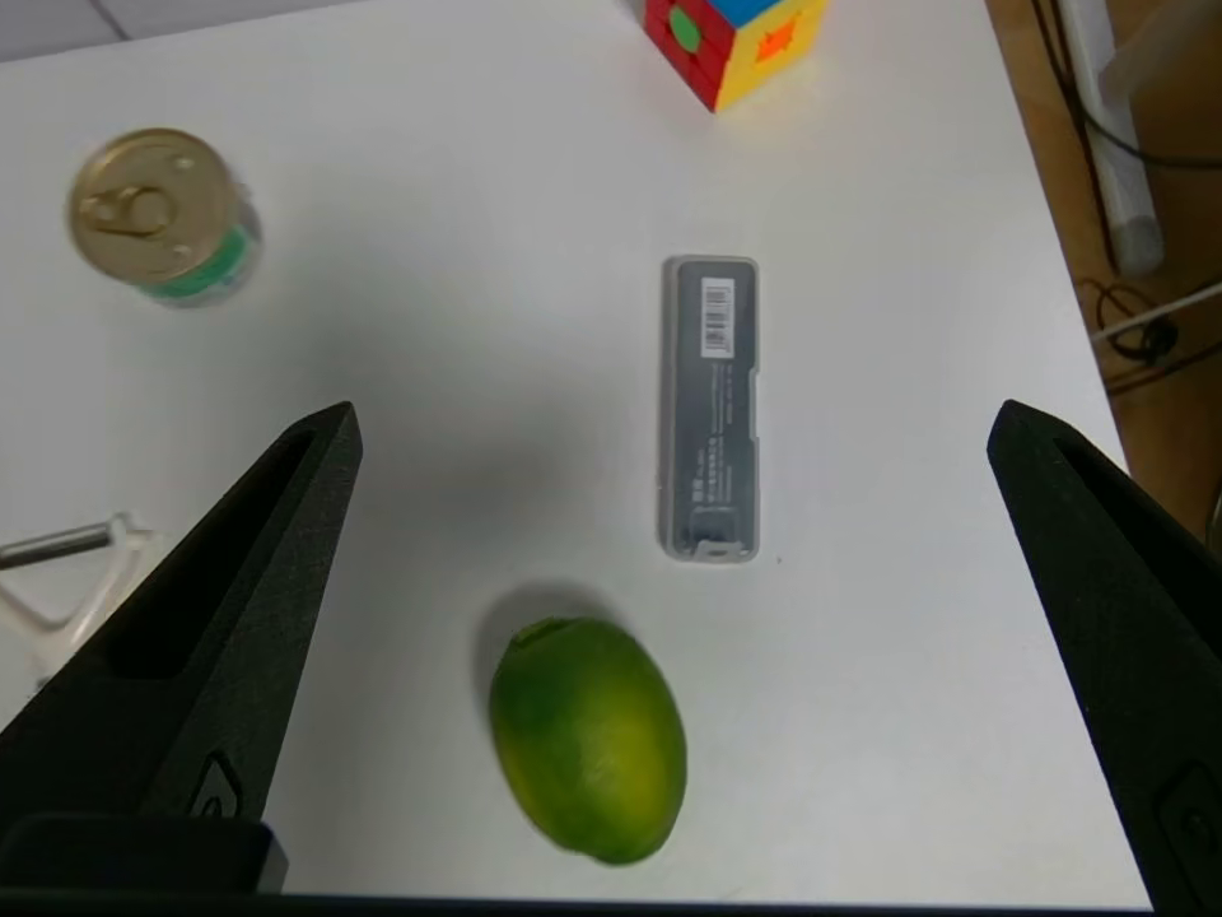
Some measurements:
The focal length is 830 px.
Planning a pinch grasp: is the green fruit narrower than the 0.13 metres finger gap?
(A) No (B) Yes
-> B
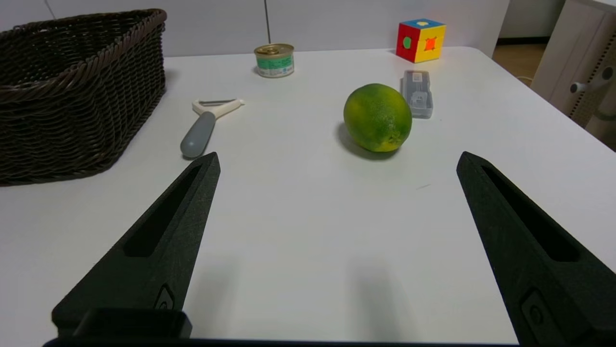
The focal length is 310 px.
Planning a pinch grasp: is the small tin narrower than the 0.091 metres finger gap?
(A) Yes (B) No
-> A
